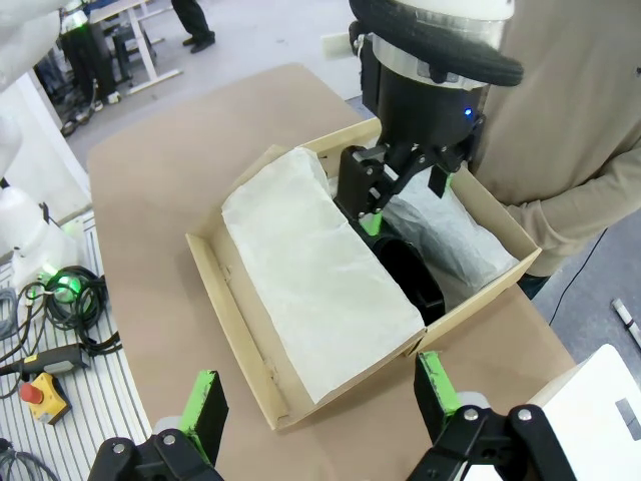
1. i need the depth for the spot at pixel (147, 235)
approximately 64.8 cm
2. I want to know how far the spot at pixel (480, 361) is from the spot at pixel (183, 77).
approximately 265.9 cm
3. How far into the scene is the spot at pixel (480, 361), counting from the camera?
approximately 43.6 cm
4. From where this photo was taken, how far away is the spot at pixel (111, 101)?
approximately 233.6 cm
5. Nearer to camera: the spot at pixel (180, 227), or the spot at pixel (183, 77)?
the spot at pixel (180, 227)
6. Estimate, in the real 3D scene, the distance from the spot at pixel (147, 235) to the spot at pixel (180, 227).
approximately 7.3 cm
7. What's the depth of the spot at pixel (223, 153) in this frame?
approximately 71.8 cm
